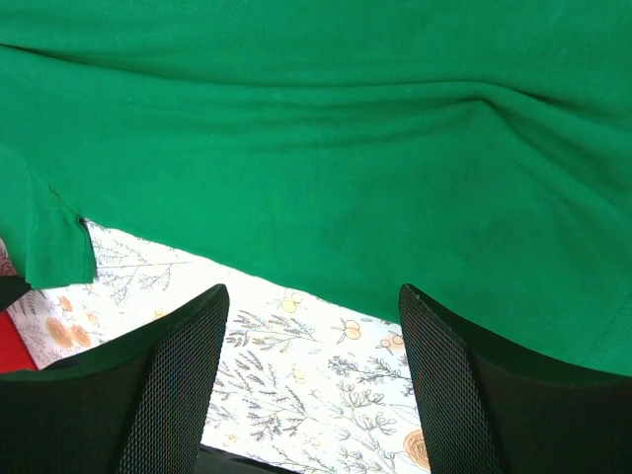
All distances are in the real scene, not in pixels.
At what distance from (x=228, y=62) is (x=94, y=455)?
202 millimetres

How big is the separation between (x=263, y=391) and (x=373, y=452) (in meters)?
0.098

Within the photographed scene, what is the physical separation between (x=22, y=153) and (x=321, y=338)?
0.963 ft

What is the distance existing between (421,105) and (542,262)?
3.80 inches

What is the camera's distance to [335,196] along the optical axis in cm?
22.0

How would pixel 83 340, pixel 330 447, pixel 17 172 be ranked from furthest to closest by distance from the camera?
pixel 83 340 > pixel 17 172 > pixel 330 447

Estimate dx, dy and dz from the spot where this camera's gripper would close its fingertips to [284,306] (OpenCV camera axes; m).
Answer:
(-0.021, 0.026, 0.122)

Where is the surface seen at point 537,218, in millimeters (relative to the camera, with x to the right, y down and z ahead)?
(104, -11, 181)

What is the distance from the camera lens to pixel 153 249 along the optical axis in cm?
30.5

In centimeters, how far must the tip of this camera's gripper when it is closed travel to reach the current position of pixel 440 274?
9.4

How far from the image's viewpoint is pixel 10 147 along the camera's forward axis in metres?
0.327

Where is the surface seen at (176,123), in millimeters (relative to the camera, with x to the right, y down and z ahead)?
(-89, -75, 245)

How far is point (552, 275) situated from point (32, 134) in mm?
379

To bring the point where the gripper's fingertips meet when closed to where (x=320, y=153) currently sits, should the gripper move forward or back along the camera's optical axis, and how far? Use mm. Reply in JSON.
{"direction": "forward", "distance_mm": 64}

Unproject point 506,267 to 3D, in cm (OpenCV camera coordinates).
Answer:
(9.6, 1.3, 19.6)

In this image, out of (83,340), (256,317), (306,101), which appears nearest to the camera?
(306,101)

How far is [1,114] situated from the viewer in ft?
1.026

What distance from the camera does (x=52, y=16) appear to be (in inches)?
9.92

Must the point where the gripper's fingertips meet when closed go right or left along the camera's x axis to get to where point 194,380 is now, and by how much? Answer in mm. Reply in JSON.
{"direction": "left", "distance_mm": 32}

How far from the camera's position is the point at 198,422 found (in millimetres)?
112

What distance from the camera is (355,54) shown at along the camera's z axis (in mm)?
186

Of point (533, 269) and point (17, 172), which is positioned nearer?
point (533, 269)

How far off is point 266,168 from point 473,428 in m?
0.184

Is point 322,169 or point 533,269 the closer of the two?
point 533,269

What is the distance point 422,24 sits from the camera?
16.9 centimetres

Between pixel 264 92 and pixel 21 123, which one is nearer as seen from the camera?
pixel 264 92

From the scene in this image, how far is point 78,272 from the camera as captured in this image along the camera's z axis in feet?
1.140
